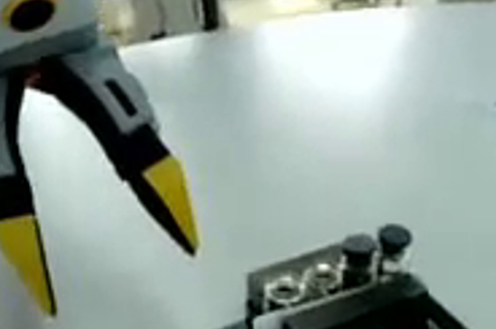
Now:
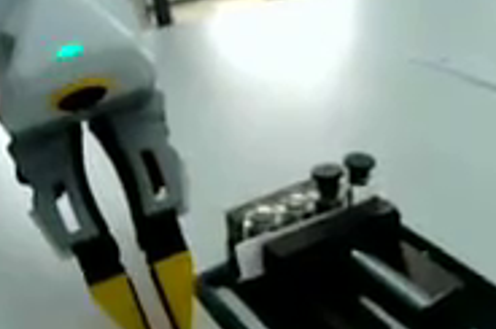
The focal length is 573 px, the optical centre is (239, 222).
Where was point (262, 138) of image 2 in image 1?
[297, 175]
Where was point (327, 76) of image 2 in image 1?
[371, 109]
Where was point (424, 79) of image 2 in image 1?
[471, 122]
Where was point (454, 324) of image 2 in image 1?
out of view
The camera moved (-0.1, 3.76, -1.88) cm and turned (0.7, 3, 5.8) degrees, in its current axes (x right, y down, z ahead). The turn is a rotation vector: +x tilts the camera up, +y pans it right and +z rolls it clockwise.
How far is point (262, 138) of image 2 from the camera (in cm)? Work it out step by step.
Same point in image 1: (297, 175)
Lens distortion: small
With the camera's turn undone = (297, 175) rotated by (-0.7, -3, -5.8) degrees = (262, 178)
Parallax in y = 178 - 138 = 40 px
Pixels from centre = 178 - 222 = -44 px
Depth = (focal length * move down - pixels from centre * move ahead) / parallax = (573 * 3.76 - (-44) * (-1.88)) / 40 = (2154.48 - 82.72) / 40 = 2071.76 / 40 = 51.8 cm
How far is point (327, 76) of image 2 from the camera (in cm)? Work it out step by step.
Same point in image 1: (371, 109)
Lens distortion: small
With the camera's turn undone = (371, 109) rotated by (-0.7, -3, -5.8) degrees = (328, 106)
Parallax in y = 106 - 76 = 30 px
Pixels from centre = 106 - 222 = -116 px
Depth = (focal length * move down - pixels from centre * move ahead) / parallax = (573 * 3.76 - (-116) * (-1.88)) / 30 = (2154.48 - 218.08) / 30 = 1936.4 / 30 = 64.5 cm
